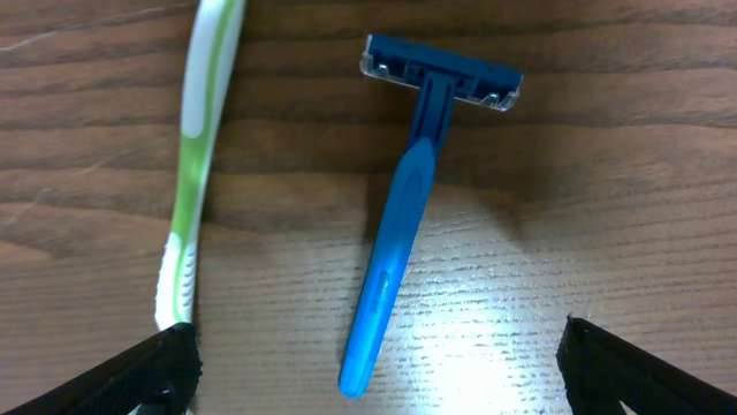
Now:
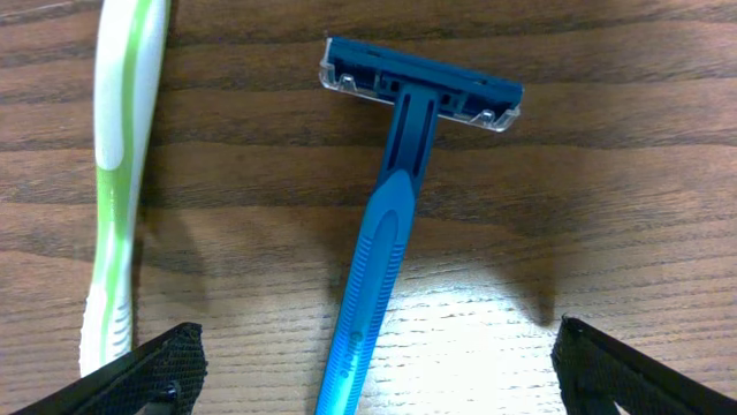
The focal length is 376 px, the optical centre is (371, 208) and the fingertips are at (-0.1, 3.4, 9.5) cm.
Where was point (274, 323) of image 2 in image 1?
[313, 274]
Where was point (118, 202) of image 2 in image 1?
[195, 166]
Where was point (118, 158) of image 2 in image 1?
[199, 130]
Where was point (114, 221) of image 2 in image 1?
[191, 182]
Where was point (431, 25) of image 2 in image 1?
[450, 26]
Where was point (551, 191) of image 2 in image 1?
[546, 162]
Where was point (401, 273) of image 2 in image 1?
[421, 231]
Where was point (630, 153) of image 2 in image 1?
[611, 131]
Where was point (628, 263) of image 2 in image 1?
[612, 225]
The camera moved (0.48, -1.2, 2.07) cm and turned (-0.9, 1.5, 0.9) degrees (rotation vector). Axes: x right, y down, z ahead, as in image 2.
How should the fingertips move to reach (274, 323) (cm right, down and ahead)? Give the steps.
Match in image 1: (313, 274)
Lens distortion: small
Without the rotation = (313, 274) rotated by (0.9, -1.5, -0.9) degrees = (304, 269)
Disparity in y = 269 - 323 = -54 px
Pixels from centre = 269 - 208 = 61 px
Depth = (focal length · move down - pixels from centre · move ahead) / disparity = (376 · (-1.2) - 61 · 2.07) / (-54) = (-451.2 - 126.27) / (-54) = -577.47 / (-54) = 10.7 cm
Right of the camera = (x - centre x) · depth / focal length = (274 - 371) · 10.7 / 376 = -2.8 cm
Down from the camera = (y - centre y) · depth / focal length = (323 - 208) · 10.7 / 376 = 3.3 cm
Offset = (right, down, depth) - fingertips = (-2.8, 3.3, 10.7) - (-0.1, 3.4, 9.5) = (-2.7, -0.1, 1.2) cm
Between the fingers? maybe
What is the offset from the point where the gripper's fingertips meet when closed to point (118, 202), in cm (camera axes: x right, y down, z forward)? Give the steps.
Match in image 1: (195, 166)
Lens distortion: small
Without the rotation = (195, 166) rotated by (0.9, -1.5, -0.9) degrees = (182, 162)
Disparity in x = 182 - 118 = 64 px
Pixels from centre = 182 - 371 = -189 px
Depth = (focal length · move right - pixels from centre · move ahead) / disparity = (376 · 0.48 - (-189) · 2.07) / 64 = (180.48 - (-391.23)) / 64 = 571.71 / 64 = 8.9 cm
Right of the camera = (x - centre x) · depth / focal length = (118 - 371) · 8.9 / 376 = -6.0 cm
Down from the camera = (y - centre y) · depth / focal length = (202 - 208) · 8.9 / 376 = -0.1 cm
Offset = (right, down, depth) - fingertips = (-6.0, -0.1, 8.9) - (-0.1, 3.4, 9.5) = (-5.9, -3.5, -0.6) cm
Between the fingers? no
